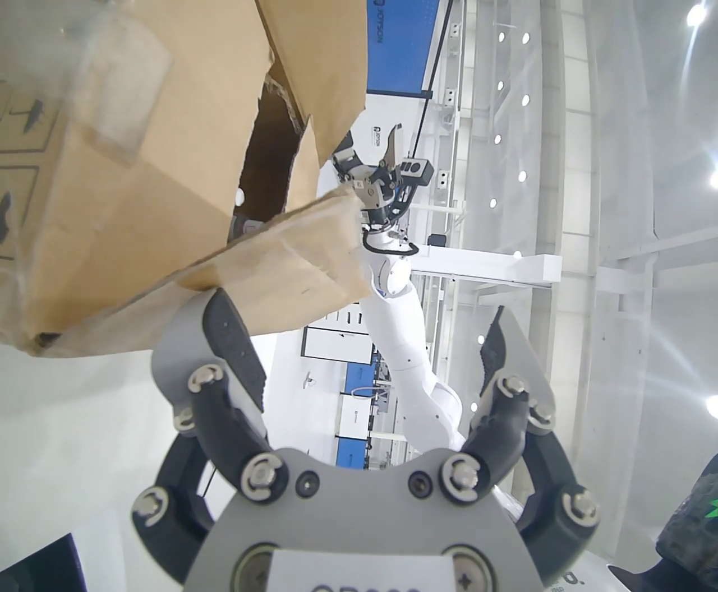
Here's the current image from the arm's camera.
The surface at 635,64 has a depth from the camera of 4.0 m.
The depth of the surface at 554,32 is 5.4 m.
Comparing the surface at 631,509 with the surface at 468,337, the nearer to the camera is the surface at 631,509.
Seen from the camera, the surface at 422,201 lies at a depth of 7.0 m.
By my estimate, the surface at 472,260 is 6.2 m from the camera.
